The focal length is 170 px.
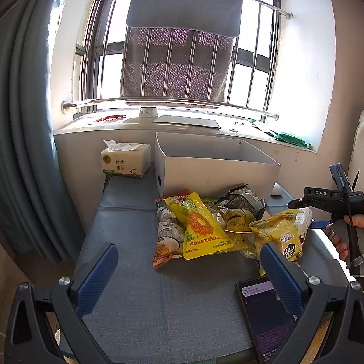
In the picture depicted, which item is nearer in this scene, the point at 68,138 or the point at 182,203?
the point at 182,203

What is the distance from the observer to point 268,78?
917 millimetres

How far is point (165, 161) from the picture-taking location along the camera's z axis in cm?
34.2

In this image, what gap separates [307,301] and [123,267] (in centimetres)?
25.9

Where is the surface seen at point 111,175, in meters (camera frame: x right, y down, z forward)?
(-0.222, -0.022, 0.510)

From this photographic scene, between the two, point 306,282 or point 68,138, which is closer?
point 306,282

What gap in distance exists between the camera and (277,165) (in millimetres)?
375

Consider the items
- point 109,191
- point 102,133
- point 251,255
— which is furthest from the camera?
point 102,133

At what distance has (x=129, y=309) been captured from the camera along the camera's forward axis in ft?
0.588

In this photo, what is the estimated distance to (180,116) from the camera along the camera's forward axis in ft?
2.748

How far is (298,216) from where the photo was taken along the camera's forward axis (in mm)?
307

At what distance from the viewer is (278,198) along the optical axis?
46.6 cm

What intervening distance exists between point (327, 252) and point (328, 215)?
95.8 cm

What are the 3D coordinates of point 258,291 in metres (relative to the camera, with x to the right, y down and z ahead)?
(0.112, 0.164, 0.200)

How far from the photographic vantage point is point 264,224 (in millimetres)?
243

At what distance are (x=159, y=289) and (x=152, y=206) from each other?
0.200 m

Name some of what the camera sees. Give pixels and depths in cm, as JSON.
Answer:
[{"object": "phone", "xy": [266, 316], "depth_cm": 16.4}, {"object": "open white box", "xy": [210, 165], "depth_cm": 35.8}, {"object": "blue-grey table", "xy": [127, 252], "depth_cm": 26.7}, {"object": "tissue pack", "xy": [125, 159], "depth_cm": 46.9}]

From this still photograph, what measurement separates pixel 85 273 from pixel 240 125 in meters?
0.950
